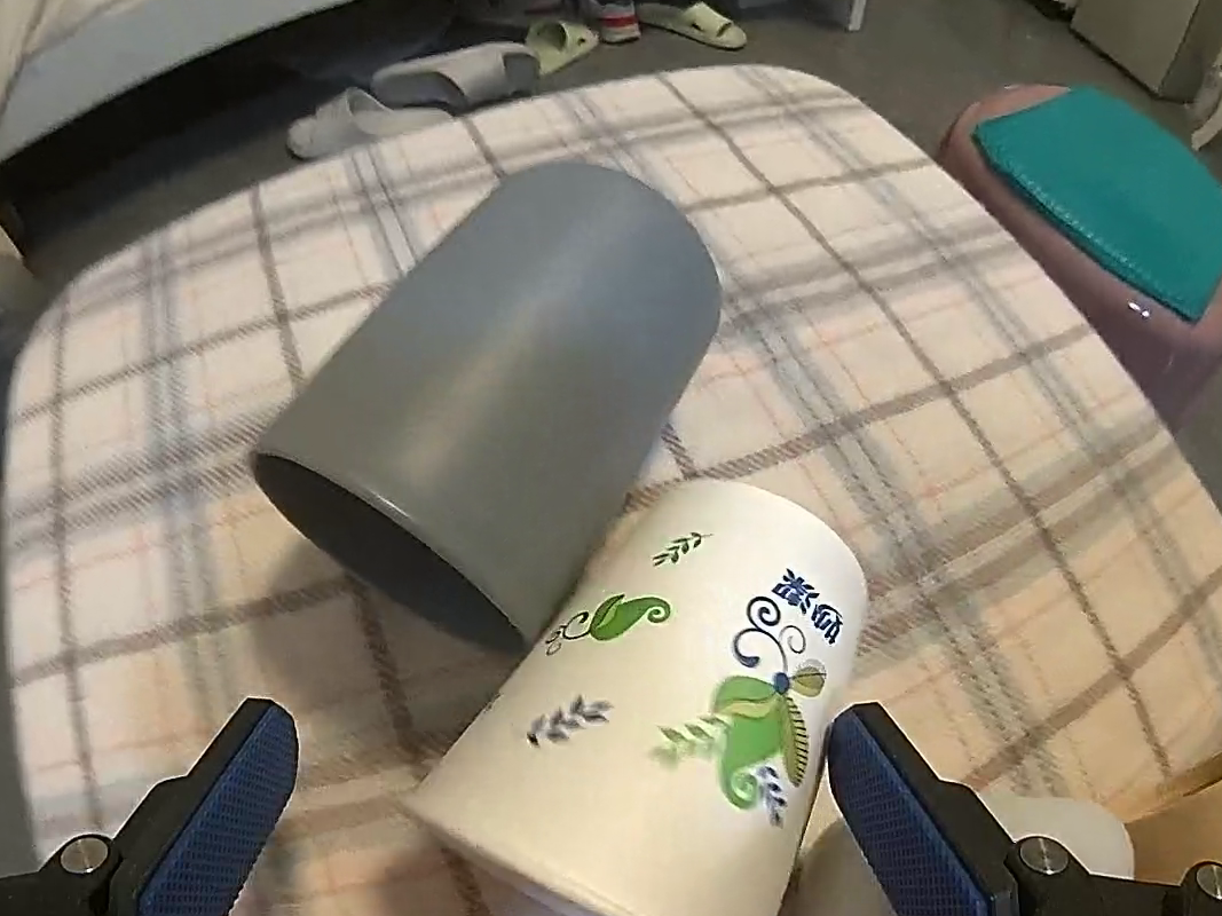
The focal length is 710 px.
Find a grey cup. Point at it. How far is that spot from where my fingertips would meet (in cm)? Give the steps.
Where the fingertips would meet: pixel (558, 698), depth ≈ 13.1 cm
Grey cup: pixel (495, 395), depth ≈ 12.0 cm
Ahead = object depth - fingertip depth = 12.0 - 13.1 = -1.1 cm
Right of the fingertips ≈ -1.1 cm
Down from the fingertips ≈ -5.5 cm
Distance = sqrt(ahead^2 + right^2 + down^2) = sqrt((-1.1)^2 + (-1.1)^2 + (-5.5)^2) = 5.7 cm
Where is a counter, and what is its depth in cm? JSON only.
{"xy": [873, 372], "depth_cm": 20.0}
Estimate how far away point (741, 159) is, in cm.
24.7
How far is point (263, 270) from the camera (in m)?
0.227
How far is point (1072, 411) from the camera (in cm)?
19.3
